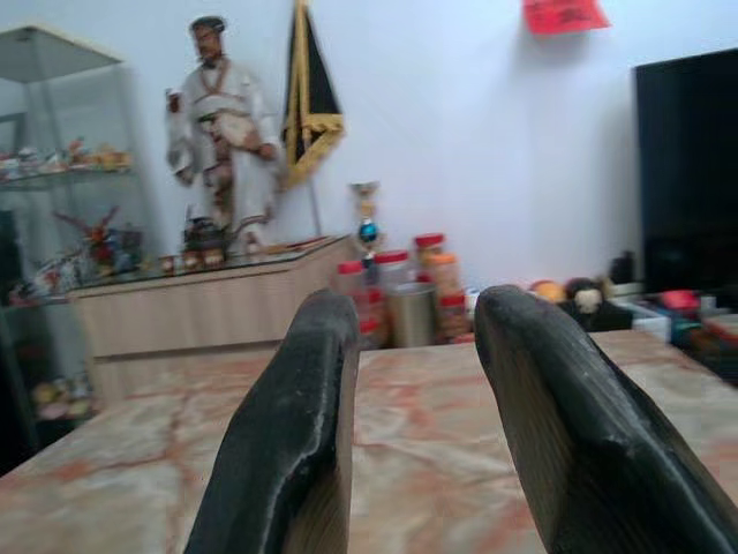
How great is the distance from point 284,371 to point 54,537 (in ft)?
1.710

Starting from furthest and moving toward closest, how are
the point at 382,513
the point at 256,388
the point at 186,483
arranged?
the point at 186,483 > the point at 382,513 > the point at 256,388

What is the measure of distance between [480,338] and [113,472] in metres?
0.584

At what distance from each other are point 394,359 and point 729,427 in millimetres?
474

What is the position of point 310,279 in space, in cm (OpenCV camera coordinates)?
(-12.7, 1.4, 104.8)

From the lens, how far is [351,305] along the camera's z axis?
0.094 m

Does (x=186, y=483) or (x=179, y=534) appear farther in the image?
(x=186, y=483)

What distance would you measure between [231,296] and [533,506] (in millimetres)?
1006

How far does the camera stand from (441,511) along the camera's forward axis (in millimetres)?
403

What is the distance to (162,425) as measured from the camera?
0.658 meters

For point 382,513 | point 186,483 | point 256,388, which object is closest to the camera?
point 256,388

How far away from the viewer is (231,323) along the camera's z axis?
41.05 inches

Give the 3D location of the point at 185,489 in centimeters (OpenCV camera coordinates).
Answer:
(-18.9, 22.4, 48.3)

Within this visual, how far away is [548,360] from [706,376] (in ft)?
2.175

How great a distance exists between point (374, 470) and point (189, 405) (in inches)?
14.45

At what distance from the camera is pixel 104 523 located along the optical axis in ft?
1.468

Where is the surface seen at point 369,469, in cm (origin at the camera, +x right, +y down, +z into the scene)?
(0.2, 20.2, 48.2)

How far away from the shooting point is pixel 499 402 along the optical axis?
0.094 meters

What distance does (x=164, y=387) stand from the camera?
2.685 feet

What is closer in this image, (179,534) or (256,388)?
(256,388)

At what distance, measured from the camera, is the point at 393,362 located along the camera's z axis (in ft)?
2.633

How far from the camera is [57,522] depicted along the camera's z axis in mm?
463

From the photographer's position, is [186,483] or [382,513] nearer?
[382,513]
